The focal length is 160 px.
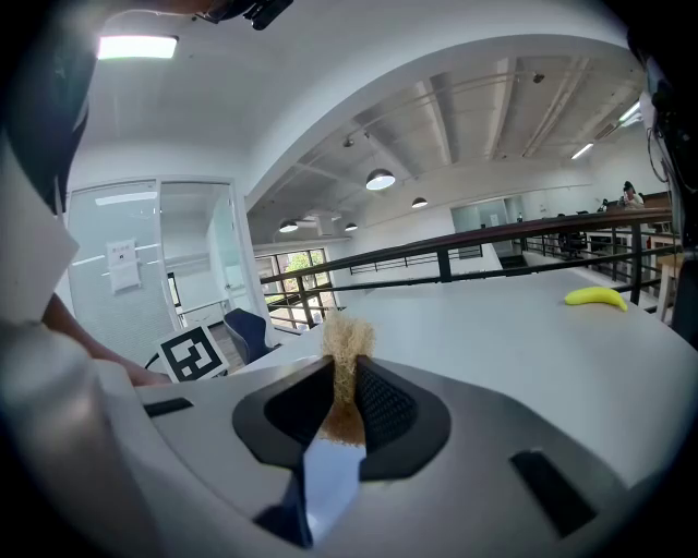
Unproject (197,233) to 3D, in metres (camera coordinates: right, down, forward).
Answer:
(-1.965, -0.551, 1.669)

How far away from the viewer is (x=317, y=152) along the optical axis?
328.0cm

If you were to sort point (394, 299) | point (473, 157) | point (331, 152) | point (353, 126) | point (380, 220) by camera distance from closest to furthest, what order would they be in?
point (394, 299) → point (353, 126) → point (331, 152) → point (473, 157) → point (380, 220)

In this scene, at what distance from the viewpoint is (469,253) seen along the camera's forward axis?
539.1 cm

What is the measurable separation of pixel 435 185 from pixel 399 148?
2.443 meters

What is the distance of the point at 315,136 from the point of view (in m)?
1.291

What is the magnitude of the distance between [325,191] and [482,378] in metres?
6.254

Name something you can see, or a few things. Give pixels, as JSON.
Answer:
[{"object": "sponge", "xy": [348, 339]}]

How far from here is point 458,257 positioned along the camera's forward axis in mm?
5640

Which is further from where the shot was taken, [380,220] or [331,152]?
[380,220]

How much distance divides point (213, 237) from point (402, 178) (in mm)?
6104

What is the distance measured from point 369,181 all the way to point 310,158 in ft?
6.403

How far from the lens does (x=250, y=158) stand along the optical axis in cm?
189.5

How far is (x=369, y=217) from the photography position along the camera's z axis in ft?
23.767

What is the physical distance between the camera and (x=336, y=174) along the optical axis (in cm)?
439.6

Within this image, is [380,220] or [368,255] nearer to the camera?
[368,255]

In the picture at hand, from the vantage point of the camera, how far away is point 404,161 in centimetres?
452.6

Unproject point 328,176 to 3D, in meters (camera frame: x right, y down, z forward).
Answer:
(-0.568, -2.879, 4.295)
